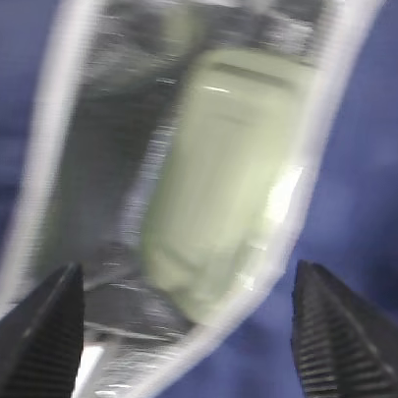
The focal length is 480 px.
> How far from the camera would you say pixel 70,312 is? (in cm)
10.6
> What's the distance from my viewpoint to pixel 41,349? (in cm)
9.0
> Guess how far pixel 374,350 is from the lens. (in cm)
8.0
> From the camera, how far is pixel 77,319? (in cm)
11.2
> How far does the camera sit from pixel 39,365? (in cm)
8.9
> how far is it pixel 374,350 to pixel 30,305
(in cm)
6.4
